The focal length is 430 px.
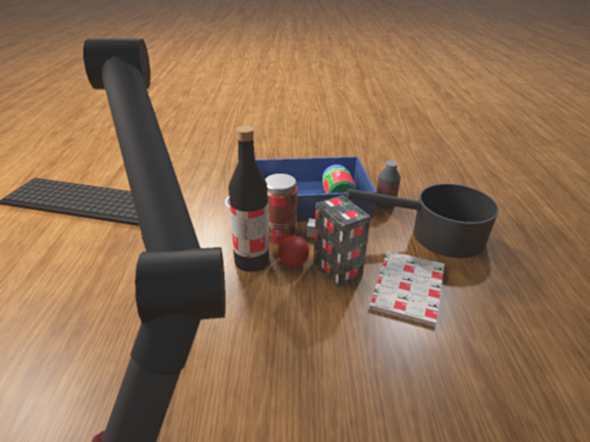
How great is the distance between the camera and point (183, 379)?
0.69 m

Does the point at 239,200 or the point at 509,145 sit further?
the point at 509,145

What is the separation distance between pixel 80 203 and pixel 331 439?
837 mm

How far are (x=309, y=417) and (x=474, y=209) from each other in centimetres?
65.3

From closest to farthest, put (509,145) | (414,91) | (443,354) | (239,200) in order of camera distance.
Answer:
(443,354), (239,200), (509,145), (414,91)

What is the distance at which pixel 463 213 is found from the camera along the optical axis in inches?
41.70

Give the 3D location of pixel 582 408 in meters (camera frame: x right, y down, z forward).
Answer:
(0.436, 0.285, 0.655)

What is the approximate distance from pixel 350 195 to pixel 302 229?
15.7cm

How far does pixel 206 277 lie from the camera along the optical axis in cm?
35.5

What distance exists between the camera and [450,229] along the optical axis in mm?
916

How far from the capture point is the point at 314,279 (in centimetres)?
88.7

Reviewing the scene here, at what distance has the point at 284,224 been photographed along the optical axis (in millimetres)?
944

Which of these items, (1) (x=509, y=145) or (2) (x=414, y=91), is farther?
(2) (x=414, y=91)

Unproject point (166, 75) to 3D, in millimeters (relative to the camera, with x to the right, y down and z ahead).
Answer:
(-623, -708, 2091)

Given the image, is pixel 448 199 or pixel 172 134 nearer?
pixel 448 199

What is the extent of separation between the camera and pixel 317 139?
1.48 meters

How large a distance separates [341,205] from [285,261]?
166 millimetres

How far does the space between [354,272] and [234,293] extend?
0.797 feet

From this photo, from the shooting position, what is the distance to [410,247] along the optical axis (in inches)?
38.67

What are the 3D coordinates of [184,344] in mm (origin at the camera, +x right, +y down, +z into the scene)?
(-94, 106, 369)

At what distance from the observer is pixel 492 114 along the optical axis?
170.7 centimetres

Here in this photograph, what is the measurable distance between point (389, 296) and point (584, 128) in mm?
1272

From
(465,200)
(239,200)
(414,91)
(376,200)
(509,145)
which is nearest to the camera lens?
(239,200)
